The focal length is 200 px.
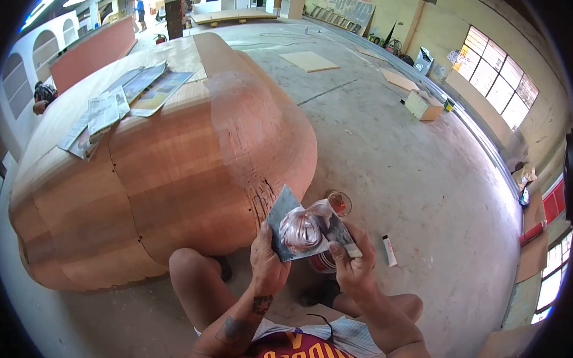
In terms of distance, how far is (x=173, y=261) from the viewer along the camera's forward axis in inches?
13.50

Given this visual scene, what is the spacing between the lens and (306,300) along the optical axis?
0.71 meters

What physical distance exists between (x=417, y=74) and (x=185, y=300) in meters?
3.87

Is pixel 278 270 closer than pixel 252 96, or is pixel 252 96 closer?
pixel 278 270

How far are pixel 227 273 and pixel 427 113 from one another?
229.2 centimetres

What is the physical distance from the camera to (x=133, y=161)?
1.340ft

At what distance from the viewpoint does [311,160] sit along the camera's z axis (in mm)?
709

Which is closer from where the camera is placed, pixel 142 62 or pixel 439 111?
pixel 142 62

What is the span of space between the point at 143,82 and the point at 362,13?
4847mm

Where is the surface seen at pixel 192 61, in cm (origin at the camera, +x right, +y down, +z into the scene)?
(-37.6, -47.1, 61.0)

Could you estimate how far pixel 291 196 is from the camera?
36.0 centimetres

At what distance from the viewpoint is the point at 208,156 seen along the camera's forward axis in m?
0.52

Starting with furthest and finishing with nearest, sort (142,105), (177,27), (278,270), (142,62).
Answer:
1. (177,27)
2. (142,62)
3. (142,105)
4. (278,270)

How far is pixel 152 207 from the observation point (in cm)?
46.3

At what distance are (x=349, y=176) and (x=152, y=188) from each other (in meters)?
1.03

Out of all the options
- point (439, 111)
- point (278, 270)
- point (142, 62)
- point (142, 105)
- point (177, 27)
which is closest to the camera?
point (278, 270)

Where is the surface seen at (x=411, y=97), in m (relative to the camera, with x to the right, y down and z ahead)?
(1.326, -0.850, 1.607)

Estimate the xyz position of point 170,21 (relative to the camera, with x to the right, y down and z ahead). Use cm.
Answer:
(-127.3, -173.3, 130.7)

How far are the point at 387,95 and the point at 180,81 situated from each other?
2.03 meters

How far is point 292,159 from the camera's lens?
2.087 ft

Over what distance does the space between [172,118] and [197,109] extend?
7.1 cm

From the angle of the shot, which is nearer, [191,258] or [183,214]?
[191,258]

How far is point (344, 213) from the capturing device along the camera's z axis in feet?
3.28
